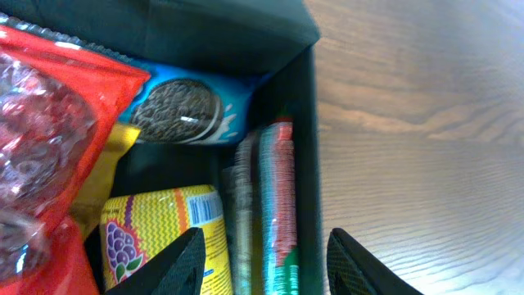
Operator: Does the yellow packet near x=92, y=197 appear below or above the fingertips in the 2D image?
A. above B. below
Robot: A
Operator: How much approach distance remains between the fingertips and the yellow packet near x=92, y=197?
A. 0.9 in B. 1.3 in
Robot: B
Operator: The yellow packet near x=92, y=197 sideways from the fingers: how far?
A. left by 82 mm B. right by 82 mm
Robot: A
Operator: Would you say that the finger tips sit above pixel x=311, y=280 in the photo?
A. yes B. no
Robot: A
